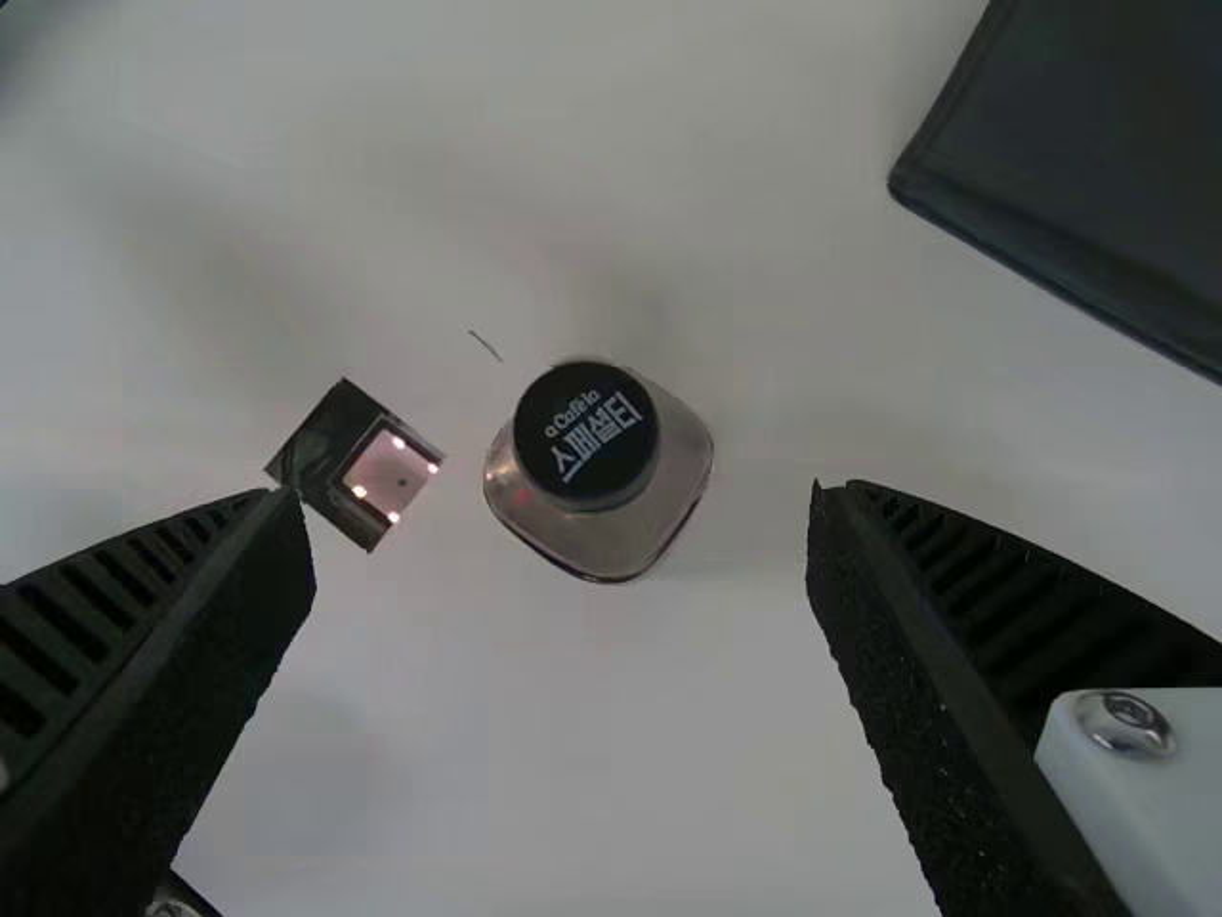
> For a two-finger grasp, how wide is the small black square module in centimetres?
6.7 cm.
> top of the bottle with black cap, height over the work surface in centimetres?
16.1 cm.
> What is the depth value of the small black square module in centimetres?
36.5 cm.
